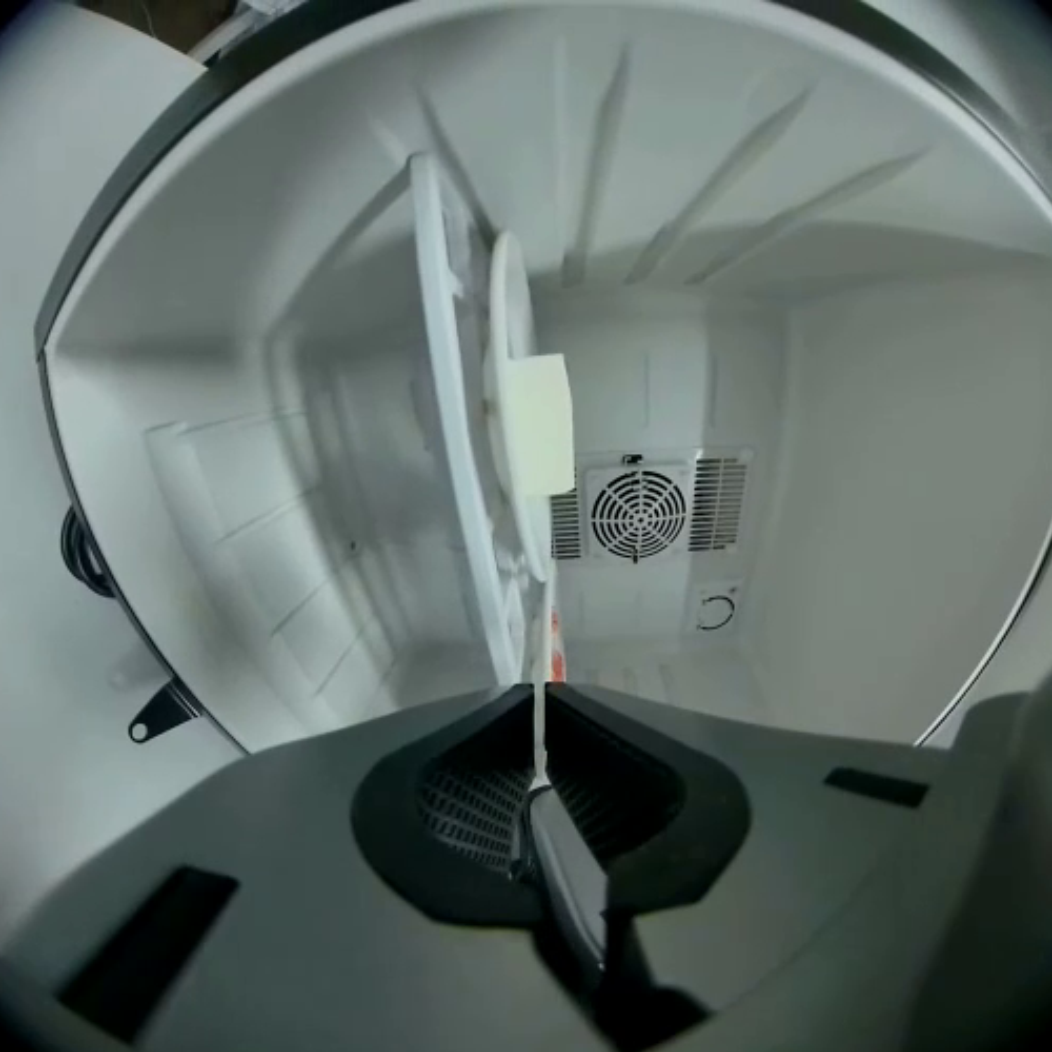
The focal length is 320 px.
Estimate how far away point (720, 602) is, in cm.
30.2
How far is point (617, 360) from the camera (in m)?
0.214
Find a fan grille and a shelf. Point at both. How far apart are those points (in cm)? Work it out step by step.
Fan grille: pixel (638, 510), depth ≈ 25.6 cm
Shelf: pixel (447, 419), depth ≈ 8.0 cm
Difference in the image plane ≈ 10.9 cm
Depth difference = 25.6 − 8.0 = 17.6 cm
Straight-line distance = √(difference in the image plane² + depth difference²) = √(10.9² + 17.6²) = 20.7 cm
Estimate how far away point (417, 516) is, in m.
0.286
